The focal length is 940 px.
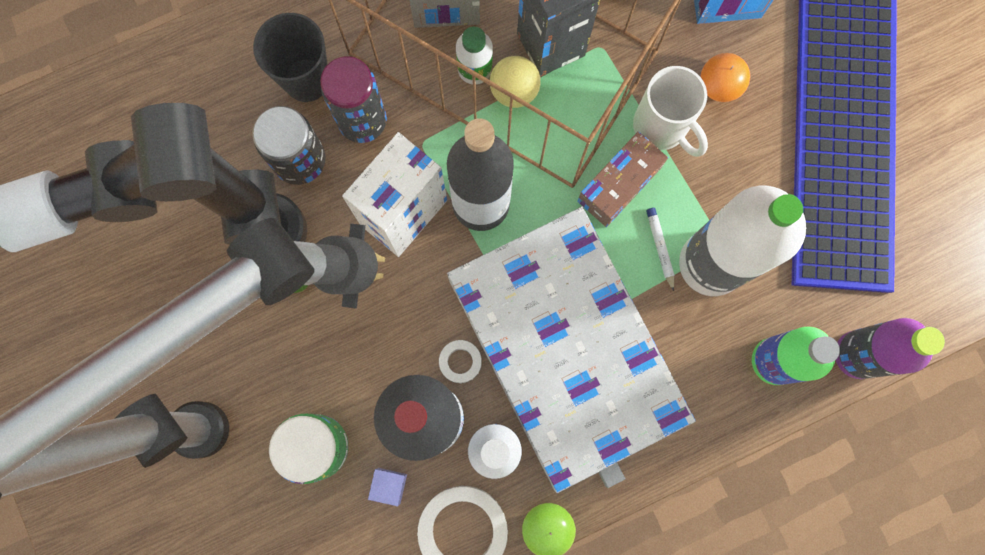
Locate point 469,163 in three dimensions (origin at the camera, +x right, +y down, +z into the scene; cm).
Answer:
(-2.5, -12.2, 100.6)

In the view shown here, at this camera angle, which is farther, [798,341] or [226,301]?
[798,341]

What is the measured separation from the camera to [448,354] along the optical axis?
3.904 feet

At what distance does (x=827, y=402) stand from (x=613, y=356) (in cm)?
29.3

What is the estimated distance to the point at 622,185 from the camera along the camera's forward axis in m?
1.191

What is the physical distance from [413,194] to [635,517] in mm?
1024

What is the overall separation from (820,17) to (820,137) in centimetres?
16.8

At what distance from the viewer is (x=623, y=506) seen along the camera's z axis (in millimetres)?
1180

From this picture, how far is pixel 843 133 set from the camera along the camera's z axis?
4.071 feet

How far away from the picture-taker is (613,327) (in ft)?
3.790

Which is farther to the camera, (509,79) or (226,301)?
(509,79)

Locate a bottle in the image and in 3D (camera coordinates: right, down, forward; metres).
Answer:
[744, 241], at (0.263, -0.038, 0.979)

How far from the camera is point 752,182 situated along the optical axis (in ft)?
4.092

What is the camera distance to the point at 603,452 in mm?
1131

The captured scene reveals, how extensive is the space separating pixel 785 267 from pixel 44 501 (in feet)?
3.261

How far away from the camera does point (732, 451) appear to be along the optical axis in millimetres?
1192

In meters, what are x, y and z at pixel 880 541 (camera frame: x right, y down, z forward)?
(0.761, 0.517, 1.837)

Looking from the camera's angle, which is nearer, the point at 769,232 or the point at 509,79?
the point at 769,232
